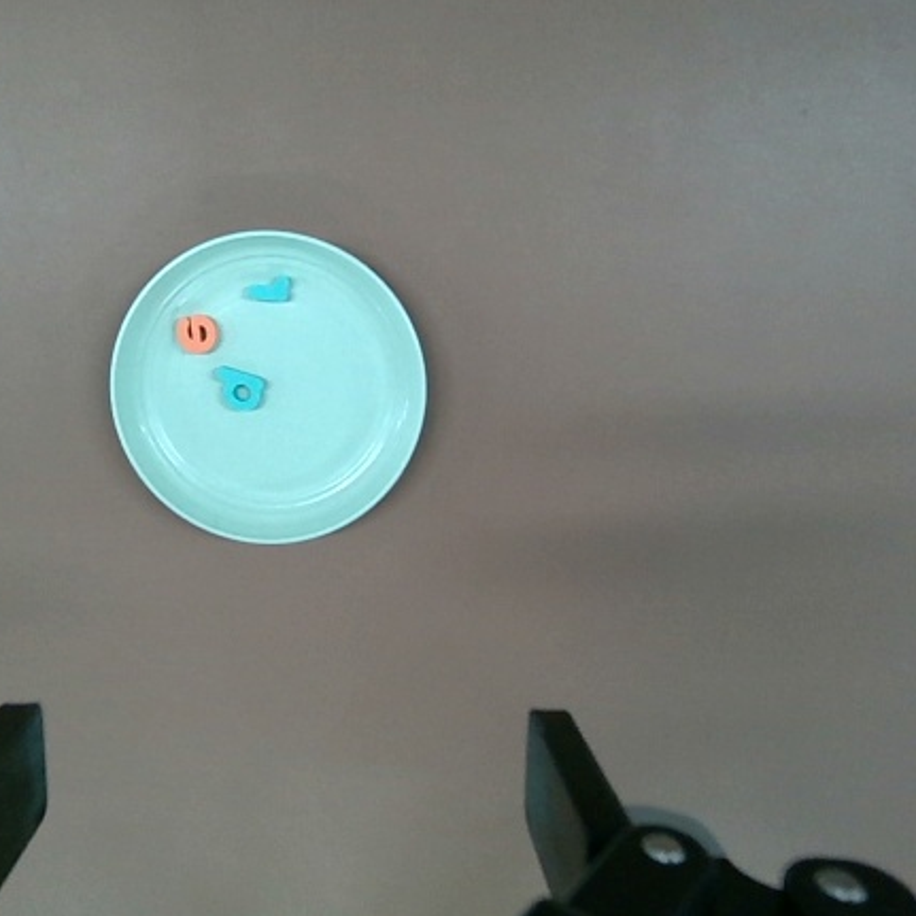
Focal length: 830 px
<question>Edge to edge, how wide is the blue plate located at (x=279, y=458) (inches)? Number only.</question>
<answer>7.8</answer>
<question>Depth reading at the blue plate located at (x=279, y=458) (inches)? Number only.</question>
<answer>21.5</answer>
